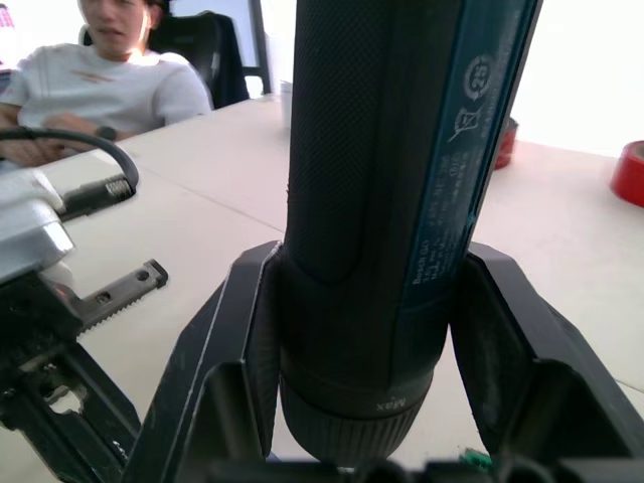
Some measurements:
Check whether the distance from the camera to point column 373, row 415 exceeds 3.7 cm. Answer: Yep.
Give the depth of point column 482, row 351 relative to the camera. Reply in plain English. Answer: The range from the camera to point column 482, row 351 is 6.9 cm.
Looking at this photo, what's the depth of point column 420, row 292? Reply in plain English. Answer: From where the picture was taken, point column 420, row 292 is about 6.9 cm away.
How far into the scene is point column 301, row 121, counting from the camera? Reply in plain English. Answer: Seen from the camera, point column 301, row 121 lies at a depth of 6.5 cm.
Please tell me the depth of point column 304, row 311 as seen from the camera. Reply in plain English. Answer: Point column 304, row 311 appears at a camera distance of 7.7 cm.
